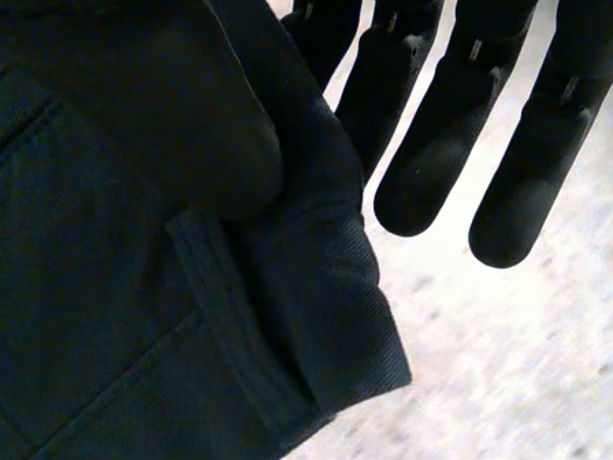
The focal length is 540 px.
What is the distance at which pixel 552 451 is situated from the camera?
59.3 centimetres

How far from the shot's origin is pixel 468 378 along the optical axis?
0.620 meters

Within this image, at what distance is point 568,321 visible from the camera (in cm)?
70.4

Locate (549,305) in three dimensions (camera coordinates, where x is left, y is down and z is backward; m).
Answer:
(-0.330, 0.103, -0.710)

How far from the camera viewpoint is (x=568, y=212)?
0.825 m

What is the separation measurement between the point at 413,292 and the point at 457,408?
0.489ft

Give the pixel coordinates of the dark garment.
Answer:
(110, 379)

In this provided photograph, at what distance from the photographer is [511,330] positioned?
67.2 cm

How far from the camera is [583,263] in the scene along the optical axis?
770mm

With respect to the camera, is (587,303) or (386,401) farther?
(587,303)

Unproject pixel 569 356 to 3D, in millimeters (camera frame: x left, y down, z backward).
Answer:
(-341, 164, -673)

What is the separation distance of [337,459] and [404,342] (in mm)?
159

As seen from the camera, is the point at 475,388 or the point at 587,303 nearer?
the point at 475,388

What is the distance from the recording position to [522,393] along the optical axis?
0.625 metres

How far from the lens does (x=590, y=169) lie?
35.56 inches

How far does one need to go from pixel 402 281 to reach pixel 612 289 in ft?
1.100

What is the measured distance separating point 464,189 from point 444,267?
0.152 meters
